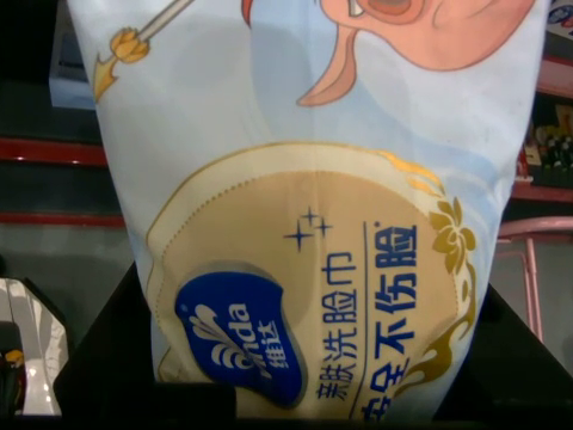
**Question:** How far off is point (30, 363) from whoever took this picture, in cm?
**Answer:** 78.3 centimeters or so.

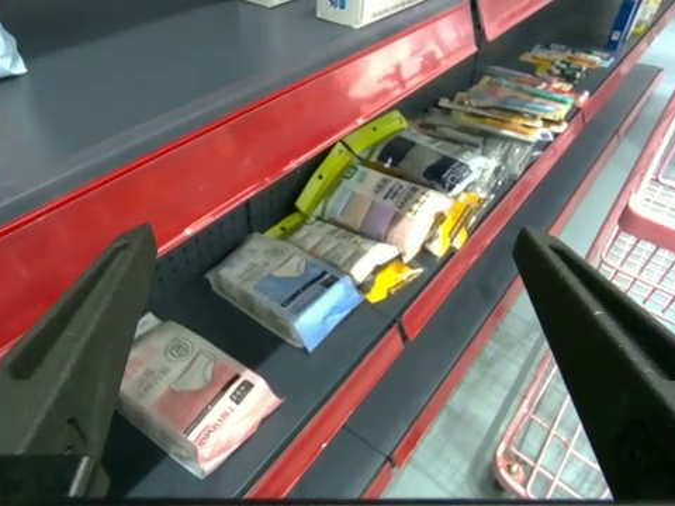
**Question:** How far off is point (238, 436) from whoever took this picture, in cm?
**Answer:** 50.4 centimeters or so.

